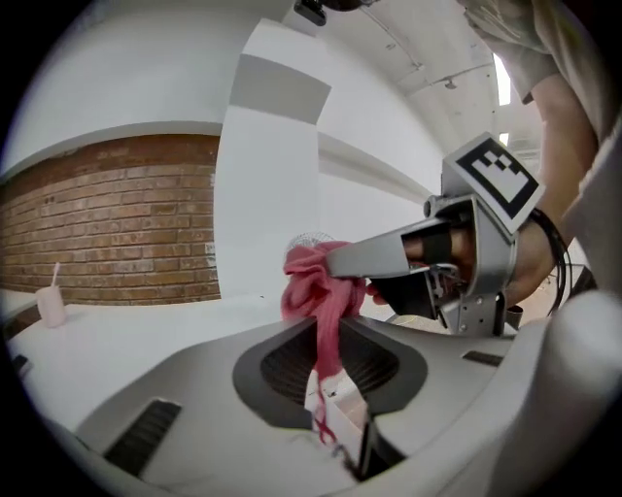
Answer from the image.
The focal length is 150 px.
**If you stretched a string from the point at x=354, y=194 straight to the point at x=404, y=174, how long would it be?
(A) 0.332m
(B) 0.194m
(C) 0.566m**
(C) 0.566m

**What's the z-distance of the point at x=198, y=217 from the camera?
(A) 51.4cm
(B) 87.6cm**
(A) 51.4cm

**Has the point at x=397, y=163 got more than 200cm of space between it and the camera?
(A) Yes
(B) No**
(B) No

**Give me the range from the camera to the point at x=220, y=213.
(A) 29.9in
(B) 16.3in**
(B) 16.3in

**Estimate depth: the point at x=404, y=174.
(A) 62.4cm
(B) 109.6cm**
(B) 109.6cm

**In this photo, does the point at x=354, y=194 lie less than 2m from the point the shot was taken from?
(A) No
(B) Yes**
(B) Yes

